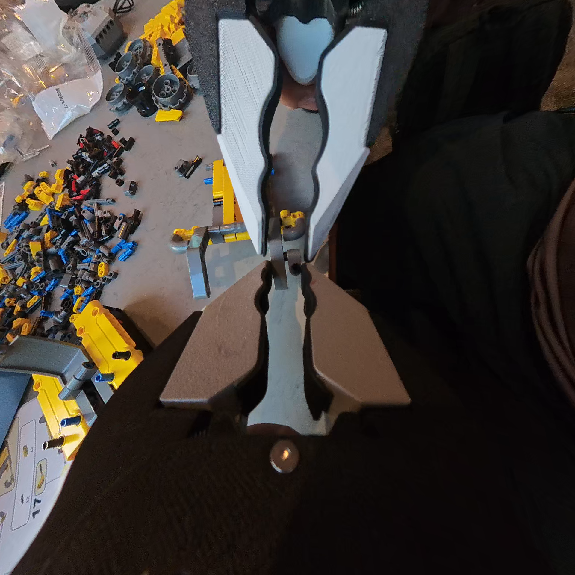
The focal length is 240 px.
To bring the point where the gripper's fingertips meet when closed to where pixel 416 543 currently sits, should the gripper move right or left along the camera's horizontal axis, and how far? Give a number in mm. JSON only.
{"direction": "right", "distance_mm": 21}

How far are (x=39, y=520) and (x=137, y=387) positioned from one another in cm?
21.4

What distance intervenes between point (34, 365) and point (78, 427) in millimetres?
47

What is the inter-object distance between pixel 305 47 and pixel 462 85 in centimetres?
62.5

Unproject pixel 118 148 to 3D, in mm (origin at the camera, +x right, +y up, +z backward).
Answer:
(-193, 158, -275)

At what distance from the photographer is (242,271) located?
180mm

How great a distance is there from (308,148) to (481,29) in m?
0.576

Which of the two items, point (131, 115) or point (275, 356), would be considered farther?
point (131, 115)

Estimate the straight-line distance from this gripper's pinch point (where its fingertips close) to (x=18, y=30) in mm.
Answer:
508

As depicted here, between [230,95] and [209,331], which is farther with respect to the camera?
[230,95]

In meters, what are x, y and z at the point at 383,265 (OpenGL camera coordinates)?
(0.114, 0.026, -0.286)

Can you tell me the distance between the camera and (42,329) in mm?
227

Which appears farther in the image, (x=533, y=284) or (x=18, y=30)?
(x=18, y=30)

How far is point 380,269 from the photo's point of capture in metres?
0.292

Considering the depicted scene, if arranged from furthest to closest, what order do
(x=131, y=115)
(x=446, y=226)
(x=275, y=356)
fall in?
(x=131, y=115) > (x=446, y=226) > (x=275, y=356)

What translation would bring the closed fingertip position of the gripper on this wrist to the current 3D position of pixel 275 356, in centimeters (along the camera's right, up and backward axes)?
(-0.7, -5.9, -0.2)

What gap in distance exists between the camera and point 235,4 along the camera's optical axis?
96 mm

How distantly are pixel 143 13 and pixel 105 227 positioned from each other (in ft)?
1.281

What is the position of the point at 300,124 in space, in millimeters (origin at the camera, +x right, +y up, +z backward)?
(11, 137, -203)

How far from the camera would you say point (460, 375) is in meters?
0.247

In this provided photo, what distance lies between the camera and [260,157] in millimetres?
117

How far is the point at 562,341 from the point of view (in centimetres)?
17.2

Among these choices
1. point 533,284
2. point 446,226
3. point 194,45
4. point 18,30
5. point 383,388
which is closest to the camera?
point 383,388

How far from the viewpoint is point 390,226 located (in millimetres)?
267

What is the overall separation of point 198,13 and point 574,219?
0.262m

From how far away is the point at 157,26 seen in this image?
0.318m

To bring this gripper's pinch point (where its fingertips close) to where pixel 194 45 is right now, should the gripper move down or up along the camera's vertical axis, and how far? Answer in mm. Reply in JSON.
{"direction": "up", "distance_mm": 88}
